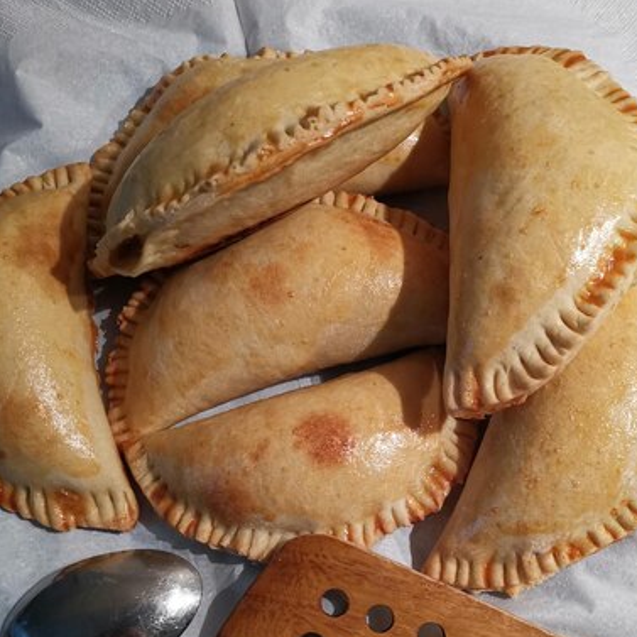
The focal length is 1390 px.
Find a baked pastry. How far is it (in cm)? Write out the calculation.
Position in the image: (266, 149)
Edges: (93, 261), (465, 58)
Size in pixels = sqrt((465 - 93)**2 + (261 - 58)**2) = 424 px
True size ~ 13.3 cm
Distance from the camera = focal length * true size / size in pixels = 1390 * 13.3 / 424 = 43.6 cm
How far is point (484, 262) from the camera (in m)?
0.437
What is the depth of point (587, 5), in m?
0.515
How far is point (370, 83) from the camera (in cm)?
44.4
